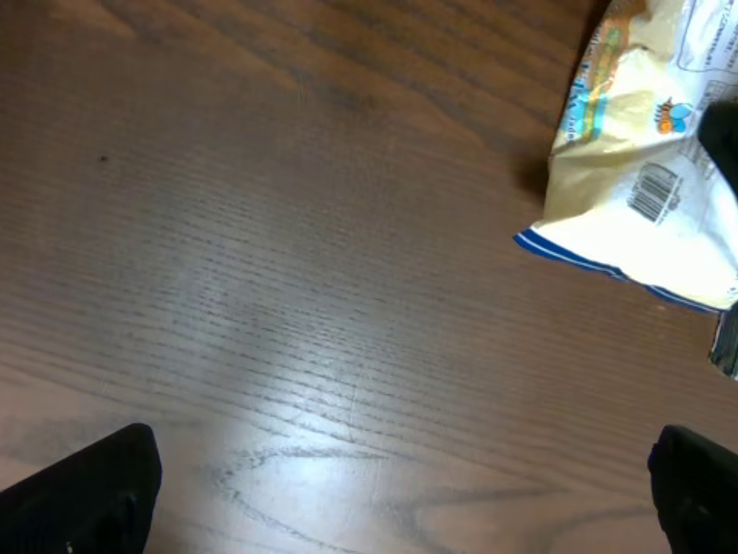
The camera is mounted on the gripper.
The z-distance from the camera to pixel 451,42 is 22.5 cm.
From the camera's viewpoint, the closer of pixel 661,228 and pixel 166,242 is pixel 661,228.
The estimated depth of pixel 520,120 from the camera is 23.6 cm.
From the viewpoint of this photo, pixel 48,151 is 23.5 cm away.
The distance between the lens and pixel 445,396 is 28.1 cm.
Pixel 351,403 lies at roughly 28.0 cm from the camera.
